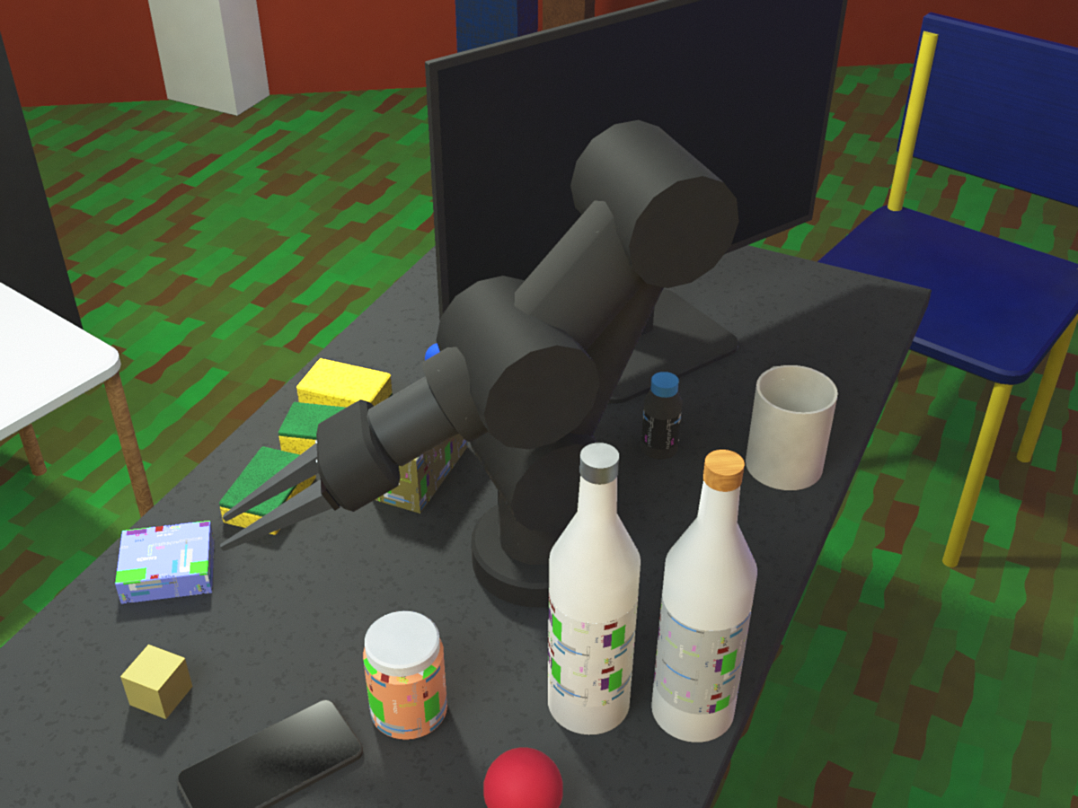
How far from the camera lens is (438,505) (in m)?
1.341

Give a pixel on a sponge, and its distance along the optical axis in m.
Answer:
(343, 384), 1.452 m

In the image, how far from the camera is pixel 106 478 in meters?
2.485

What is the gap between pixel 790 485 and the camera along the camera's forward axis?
135.7 cm

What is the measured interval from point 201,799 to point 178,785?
0.092 ft

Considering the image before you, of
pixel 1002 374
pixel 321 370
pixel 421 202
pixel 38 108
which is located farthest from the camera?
pixel 38 108

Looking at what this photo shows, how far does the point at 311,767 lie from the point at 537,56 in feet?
2.356

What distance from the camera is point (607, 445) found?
3.137 feet

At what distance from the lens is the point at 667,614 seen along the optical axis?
3.363 ft

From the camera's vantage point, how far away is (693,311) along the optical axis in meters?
1.623

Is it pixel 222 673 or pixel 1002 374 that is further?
pixel 1002 374

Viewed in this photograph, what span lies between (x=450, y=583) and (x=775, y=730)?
964 mm

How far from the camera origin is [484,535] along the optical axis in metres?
1.254

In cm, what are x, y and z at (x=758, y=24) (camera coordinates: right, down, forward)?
(25.1, -43.3, 139.4)

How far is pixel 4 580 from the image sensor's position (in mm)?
2264

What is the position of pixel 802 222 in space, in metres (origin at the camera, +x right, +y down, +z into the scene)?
(0.353, -0.244, 1.636)

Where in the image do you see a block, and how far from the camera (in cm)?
(156, 681), 109.9 cm

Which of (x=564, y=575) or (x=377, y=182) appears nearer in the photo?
(x=564, y=575)

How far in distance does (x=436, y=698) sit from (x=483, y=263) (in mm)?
491
